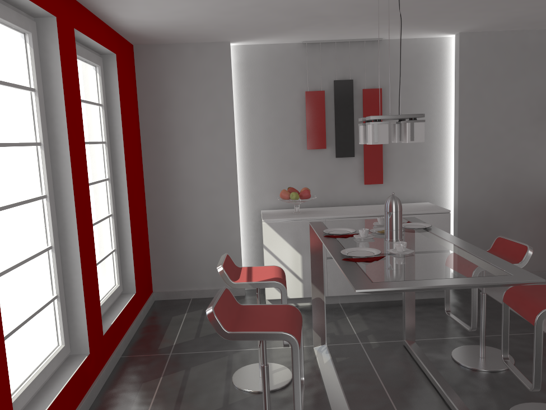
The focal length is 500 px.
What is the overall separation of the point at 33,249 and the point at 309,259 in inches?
103

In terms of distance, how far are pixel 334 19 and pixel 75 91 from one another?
2.22m

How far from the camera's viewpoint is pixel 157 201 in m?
5.10

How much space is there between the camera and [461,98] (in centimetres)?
509

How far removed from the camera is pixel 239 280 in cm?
318

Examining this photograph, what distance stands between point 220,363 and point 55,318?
1.24 meters

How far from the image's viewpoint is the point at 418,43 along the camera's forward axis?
521 centimetres

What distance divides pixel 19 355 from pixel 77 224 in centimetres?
87

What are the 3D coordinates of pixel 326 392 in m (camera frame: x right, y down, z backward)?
(0.34, 1.20, -3.17)

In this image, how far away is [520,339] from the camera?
3871 mm

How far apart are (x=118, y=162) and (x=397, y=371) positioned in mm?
2842

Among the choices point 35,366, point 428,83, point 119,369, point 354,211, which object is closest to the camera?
point 35,366

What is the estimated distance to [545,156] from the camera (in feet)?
17.1

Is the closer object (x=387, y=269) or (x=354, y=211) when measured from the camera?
(x=387, y=269)

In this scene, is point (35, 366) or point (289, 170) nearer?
point (35, 366)

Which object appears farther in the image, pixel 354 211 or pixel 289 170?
pixel 289 170

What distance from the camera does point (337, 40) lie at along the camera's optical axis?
16.7 ft

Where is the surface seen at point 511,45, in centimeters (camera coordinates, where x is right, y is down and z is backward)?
(240, -161, -504)

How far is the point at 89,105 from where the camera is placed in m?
3.86

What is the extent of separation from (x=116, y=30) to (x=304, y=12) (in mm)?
1603

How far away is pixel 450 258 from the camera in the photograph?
2481 millimetres

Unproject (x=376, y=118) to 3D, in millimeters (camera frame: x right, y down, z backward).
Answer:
(562, -473, -2713)

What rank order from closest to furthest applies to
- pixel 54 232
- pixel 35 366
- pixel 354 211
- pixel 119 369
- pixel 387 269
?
pixel 387 269 → pixel 35 366 → pixel 54 232 → pixel 119 369 → pixel 354 211
